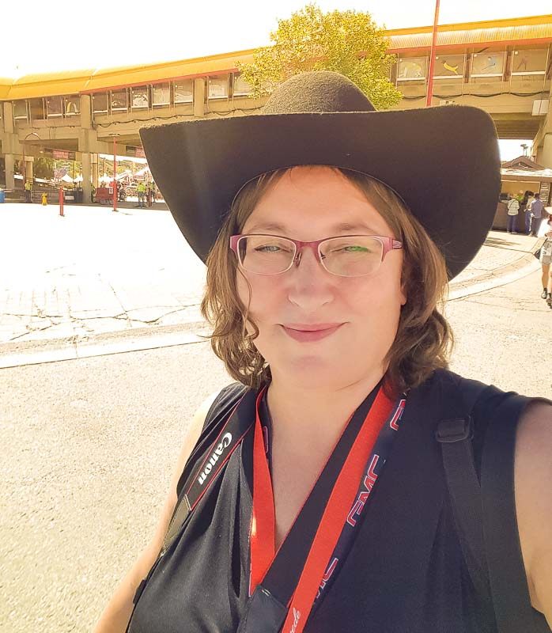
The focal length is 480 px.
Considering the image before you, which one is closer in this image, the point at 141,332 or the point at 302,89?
the point at 302,89

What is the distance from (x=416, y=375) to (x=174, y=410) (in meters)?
2.79

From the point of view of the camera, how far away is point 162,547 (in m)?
1.32

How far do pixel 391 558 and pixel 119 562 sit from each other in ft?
5.62

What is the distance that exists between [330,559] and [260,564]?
17 centimetres

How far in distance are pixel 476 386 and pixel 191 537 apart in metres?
0.76

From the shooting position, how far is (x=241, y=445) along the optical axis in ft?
4.20

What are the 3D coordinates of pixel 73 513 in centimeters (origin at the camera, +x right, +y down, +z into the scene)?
(-105, 102, 251)

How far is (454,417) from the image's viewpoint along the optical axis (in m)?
1.00

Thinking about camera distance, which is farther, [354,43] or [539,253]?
[354,43]

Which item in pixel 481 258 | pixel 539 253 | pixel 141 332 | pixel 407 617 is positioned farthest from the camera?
pixel 481 258

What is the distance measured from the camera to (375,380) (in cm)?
122

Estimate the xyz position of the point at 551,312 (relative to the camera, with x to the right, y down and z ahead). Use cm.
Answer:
(397, -6, 697)

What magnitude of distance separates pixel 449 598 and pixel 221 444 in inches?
25.7

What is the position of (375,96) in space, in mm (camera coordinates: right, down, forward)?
(3519, -7809, 17172)

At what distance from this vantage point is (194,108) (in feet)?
99.5

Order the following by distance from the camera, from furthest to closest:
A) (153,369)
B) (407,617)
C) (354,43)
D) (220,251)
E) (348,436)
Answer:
(354,43)
(153,369)
(220,251)
(348,436)
(407,617)

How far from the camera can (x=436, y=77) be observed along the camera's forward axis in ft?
78.4

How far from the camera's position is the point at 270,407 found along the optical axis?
140cm

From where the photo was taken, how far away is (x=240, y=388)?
1.53 m

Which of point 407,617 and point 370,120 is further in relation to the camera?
point 370,120

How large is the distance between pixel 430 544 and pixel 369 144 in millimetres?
882

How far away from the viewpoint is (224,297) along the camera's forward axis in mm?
1450
